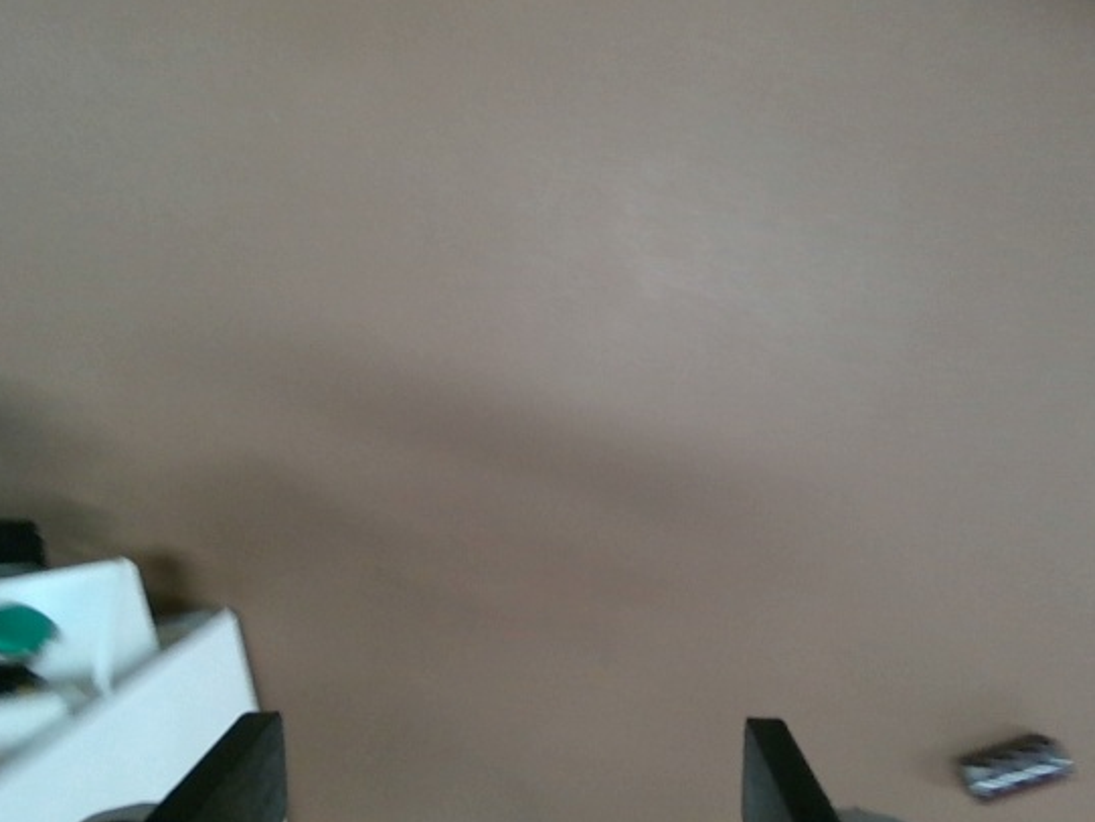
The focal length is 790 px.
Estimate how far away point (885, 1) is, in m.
0.472
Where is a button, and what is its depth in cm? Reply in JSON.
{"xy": [7, 628], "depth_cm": 42.2}
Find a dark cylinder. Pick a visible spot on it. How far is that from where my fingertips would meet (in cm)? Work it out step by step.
Where the fingertips would meet: at (522, 737), depth ≈ 16.4 cm
Dark cylinder: at (1015, 768), depth ≈ 52.2 cm
Forward = object depth − fingertip depth = 52.2 − 16.4 = 35.8 cm
Right of the fingertips ≈ 30.7 cm
Down from the fingertips ≈ 15.3 cm
Straight-line distance = √(forward² + right² + down²) = √(35.8² + 30.7² + 15.3²) = 49.6 cm
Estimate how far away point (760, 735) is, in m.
0.139
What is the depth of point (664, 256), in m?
0.503
